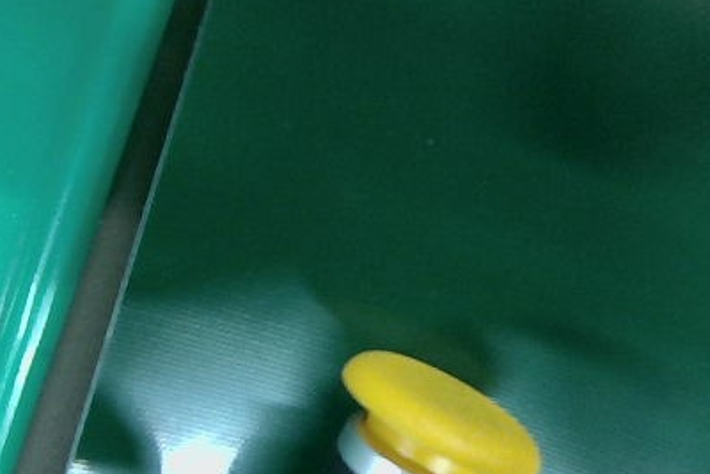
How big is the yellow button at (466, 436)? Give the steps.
Real size ≈ 3.8 cm
Opposite edges: (343, 378), (539, 471)
Apparent size = sqrt((539 - 343)^2 + (471 - 378)^2) = 217 px
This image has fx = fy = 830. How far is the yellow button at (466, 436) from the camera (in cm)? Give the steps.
Distance = focal length * real size / apparent size = 830 * 3.8 / 217 = 14.5 cm
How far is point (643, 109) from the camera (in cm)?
15.2
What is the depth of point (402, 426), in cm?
14.1
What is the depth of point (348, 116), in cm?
15.0
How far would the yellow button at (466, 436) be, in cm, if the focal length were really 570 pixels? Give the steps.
Distance = focal length * real size / apparent size = 570 * 3.8 / 217 = 10.0 cm
